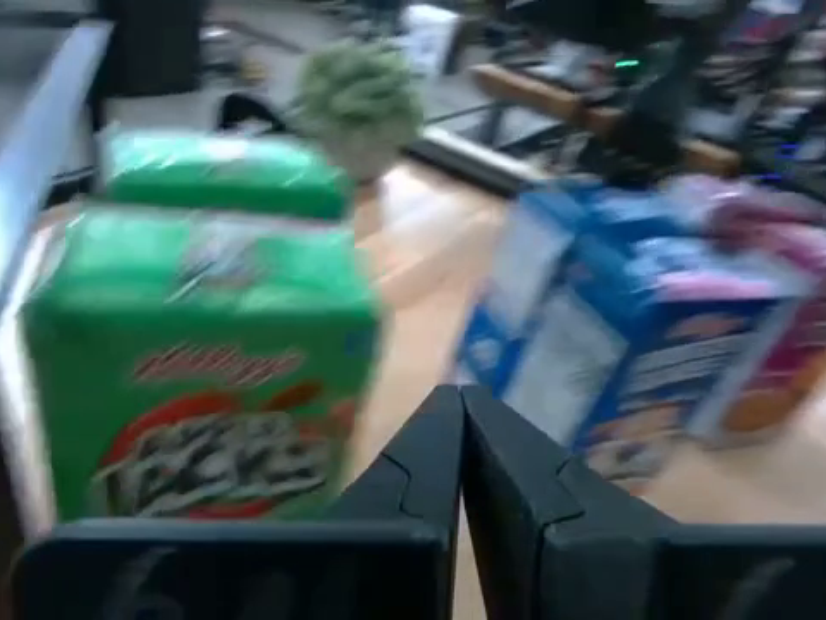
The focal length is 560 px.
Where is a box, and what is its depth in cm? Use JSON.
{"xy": [200, 321], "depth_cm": 11.7}
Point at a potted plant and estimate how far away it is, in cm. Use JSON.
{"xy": [358, 104], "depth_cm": 56.4}
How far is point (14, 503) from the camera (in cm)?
11.1
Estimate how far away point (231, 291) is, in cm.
12.2
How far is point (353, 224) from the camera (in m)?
0.56
